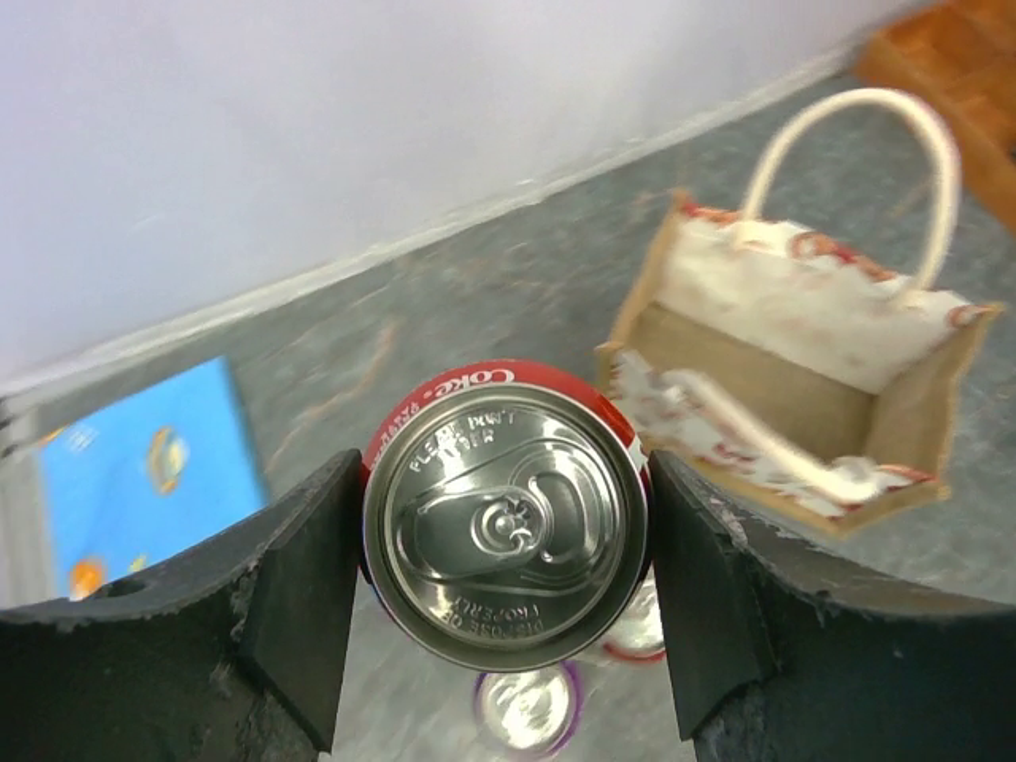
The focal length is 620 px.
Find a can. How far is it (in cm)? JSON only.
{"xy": [505, 515], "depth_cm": 11.6}
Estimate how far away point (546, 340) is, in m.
0.56
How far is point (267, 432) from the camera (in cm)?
54.6
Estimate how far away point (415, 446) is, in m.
0.12
